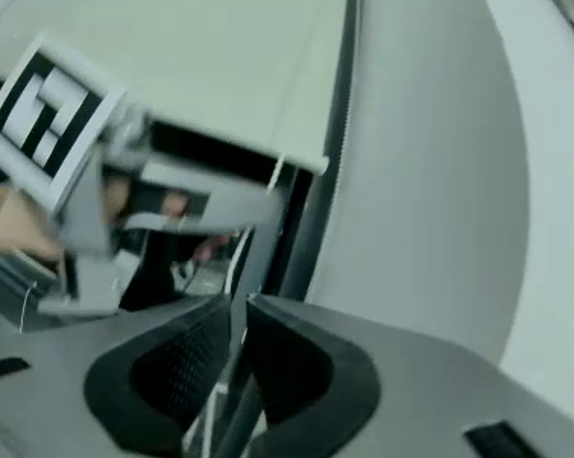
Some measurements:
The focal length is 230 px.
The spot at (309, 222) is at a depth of 31.9 cm.
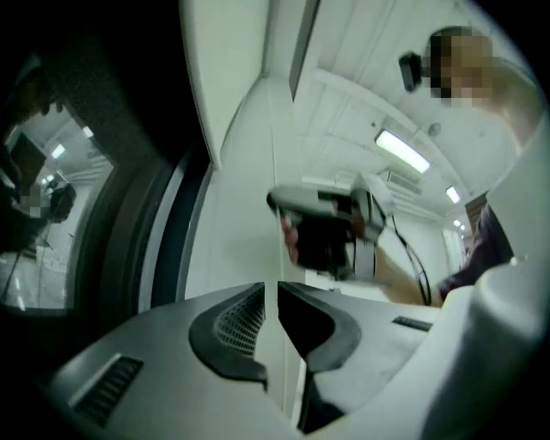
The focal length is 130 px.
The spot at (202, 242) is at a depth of 24.7 cm.
